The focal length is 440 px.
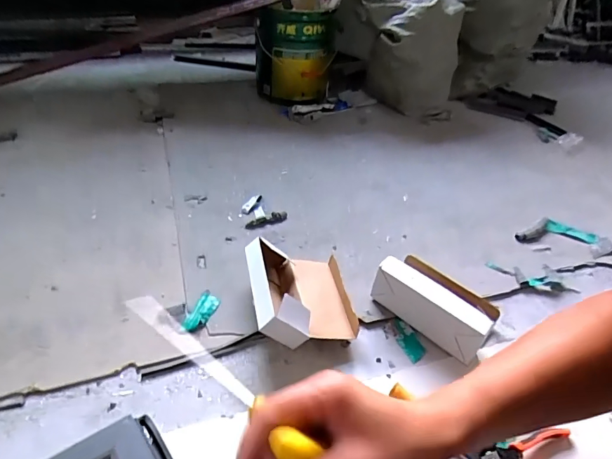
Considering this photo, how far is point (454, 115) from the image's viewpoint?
1624mm

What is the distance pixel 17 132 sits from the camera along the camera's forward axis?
4.350 feet

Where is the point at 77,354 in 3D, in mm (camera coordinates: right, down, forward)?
(-398, 218, 759)

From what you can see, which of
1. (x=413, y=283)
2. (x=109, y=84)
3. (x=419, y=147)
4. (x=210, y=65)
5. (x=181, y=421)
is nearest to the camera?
(x=181, y=421)

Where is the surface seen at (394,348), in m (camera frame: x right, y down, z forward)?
(0.166, 0.224, 0.821)

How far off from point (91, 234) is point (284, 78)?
87.8cm

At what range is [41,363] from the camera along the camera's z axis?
0.740 metres

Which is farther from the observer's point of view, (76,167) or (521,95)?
(521,95)

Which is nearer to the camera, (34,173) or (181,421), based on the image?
(181,421)

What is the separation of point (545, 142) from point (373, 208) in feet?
2.557

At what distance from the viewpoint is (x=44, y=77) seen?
4.894 ft

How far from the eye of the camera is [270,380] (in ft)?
2.507

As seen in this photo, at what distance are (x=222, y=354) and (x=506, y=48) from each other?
1524mm

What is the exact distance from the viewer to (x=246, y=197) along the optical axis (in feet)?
3.823

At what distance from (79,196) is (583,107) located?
6.099ft

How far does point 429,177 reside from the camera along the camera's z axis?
1324 millimetres

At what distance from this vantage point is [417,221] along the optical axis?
45.36 inches

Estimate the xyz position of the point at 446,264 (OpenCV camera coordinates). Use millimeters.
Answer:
(325, 80, 1006)

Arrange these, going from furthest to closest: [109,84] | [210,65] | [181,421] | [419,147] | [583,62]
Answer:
1. [583,62]
2. [210,65]
3. [109,84]
4. [419,147]
5. [181,421]

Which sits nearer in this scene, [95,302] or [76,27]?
[95,302]

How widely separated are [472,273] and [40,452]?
0.865m

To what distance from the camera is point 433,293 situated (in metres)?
0.804

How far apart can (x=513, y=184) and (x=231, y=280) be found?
91.9 cm
